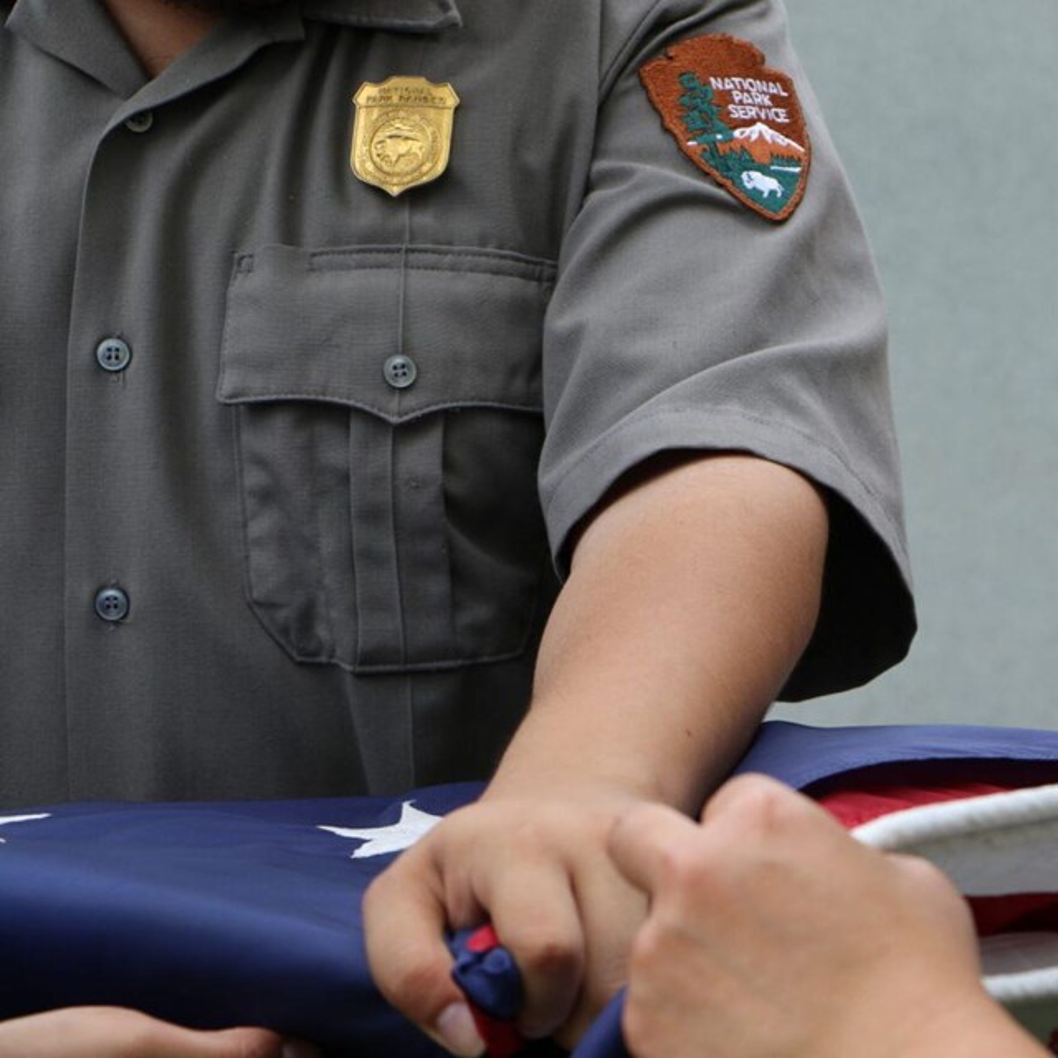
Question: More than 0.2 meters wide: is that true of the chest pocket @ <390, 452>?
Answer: No.

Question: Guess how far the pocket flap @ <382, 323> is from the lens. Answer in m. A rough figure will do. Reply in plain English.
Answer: The range from the camera to the pocket flap @ <382, 323> is 1.2 meters.

